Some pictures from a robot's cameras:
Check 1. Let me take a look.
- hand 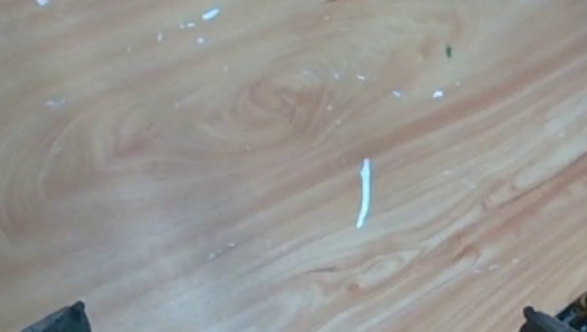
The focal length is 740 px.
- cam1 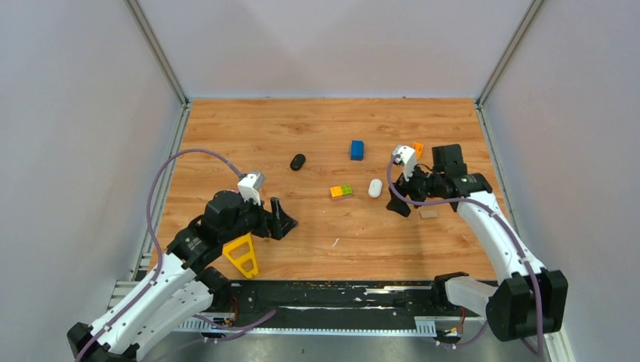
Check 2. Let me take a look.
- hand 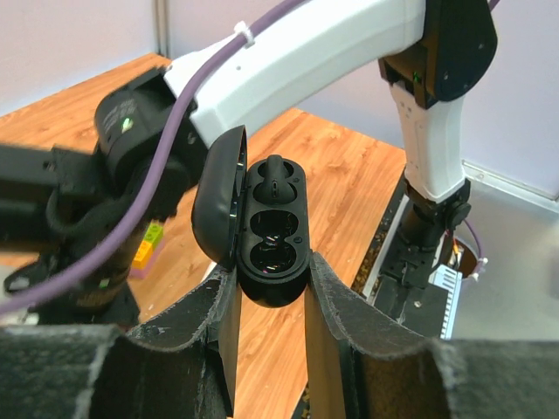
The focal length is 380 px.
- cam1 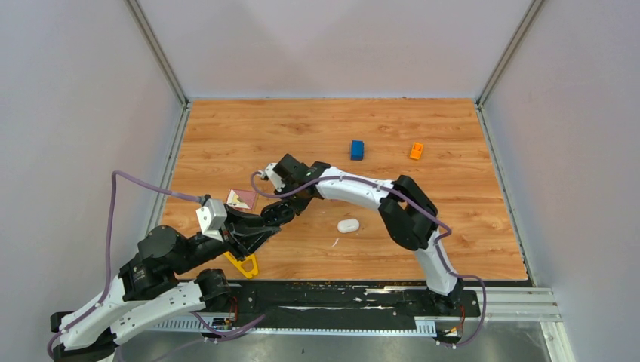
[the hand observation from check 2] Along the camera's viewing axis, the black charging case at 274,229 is 13.5cm out.
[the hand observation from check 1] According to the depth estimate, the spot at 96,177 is 29.0cm from the camera.
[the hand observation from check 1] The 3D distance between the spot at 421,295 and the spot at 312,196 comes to 7.5cm.
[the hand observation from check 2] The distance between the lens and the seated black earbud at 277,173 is 14.1cm.
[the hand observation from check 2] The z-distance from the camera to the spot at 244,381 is 42.1cm.
